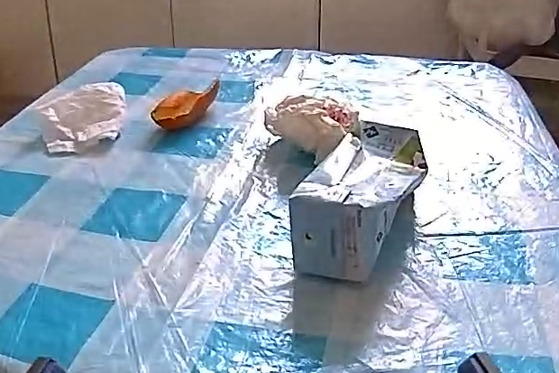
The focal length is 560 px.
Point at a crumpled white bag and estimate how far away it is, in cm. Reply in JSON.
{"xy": [81, 116], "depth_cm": 46.0}
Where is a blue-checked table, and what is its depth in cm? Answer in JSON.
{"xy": [118, 326], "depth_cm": 26.6}
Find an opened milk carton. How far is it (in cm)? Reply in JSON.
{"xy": [352, 209], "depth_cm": 27.1}
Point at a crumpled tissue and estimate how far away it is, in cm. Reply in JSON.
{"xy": [306, 118], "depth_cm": 39.4}
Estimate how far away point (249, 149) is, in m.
0.43
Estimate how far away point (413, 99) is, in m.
0.52
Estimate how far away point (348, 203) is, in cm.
27.2
